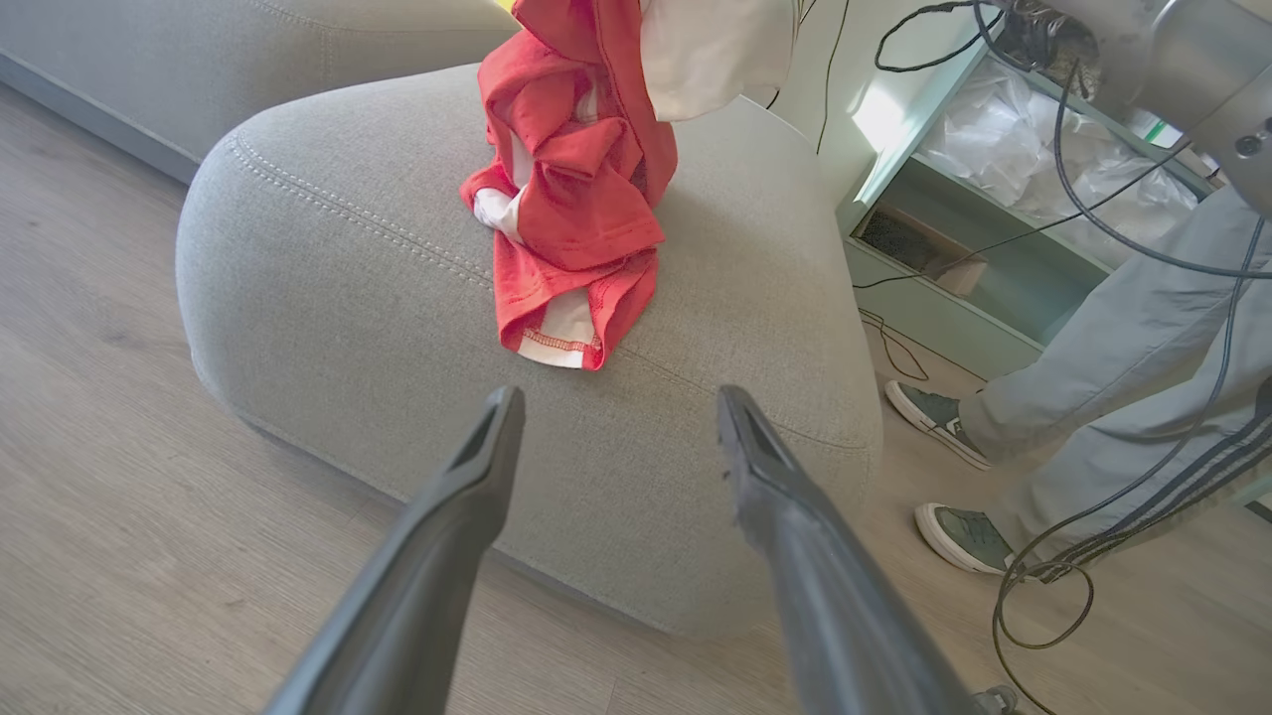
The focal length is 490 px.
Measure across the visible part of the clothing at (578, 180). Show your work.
Physical size ~ 12.0 cm
Edge pixels: (488, 167), (662, 193)
Size in pixels = sqrt((662 - 488)**2 + (193 - 167)**2) = 176 px
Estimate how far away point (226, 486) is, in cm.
45.2
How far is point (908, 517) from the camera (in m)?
0.828
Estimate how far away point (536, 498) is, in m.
0.346
